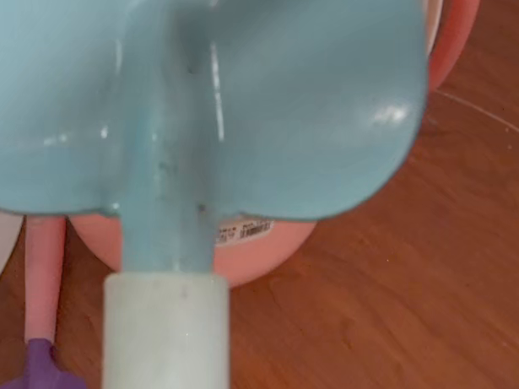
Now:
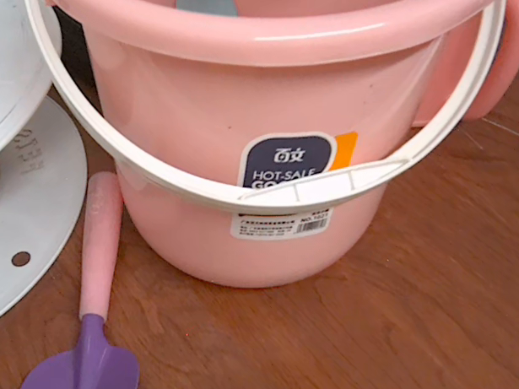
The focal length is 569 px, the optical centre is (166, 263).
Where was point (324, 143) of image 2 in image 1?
moved
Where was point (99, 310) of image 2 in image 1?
[43, 333]
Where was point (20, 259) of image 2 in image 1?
out of view
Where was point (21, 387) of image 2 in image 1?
out of view
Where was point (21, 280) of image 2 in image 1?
out of view
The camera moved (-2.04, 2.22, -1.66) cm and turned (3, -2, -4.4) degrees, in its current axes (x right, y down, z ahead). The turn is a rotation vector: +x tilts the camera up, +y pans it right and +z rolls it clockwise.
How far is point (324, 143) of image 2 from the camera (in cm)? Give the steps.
In image 1: it moved, so can't triangulate
Depth ≈ 24.4 cm
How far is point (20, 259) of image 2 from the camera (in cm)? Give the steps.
In image 1: out of view, so can't triangulate
Depth ≈ 37.5 cm
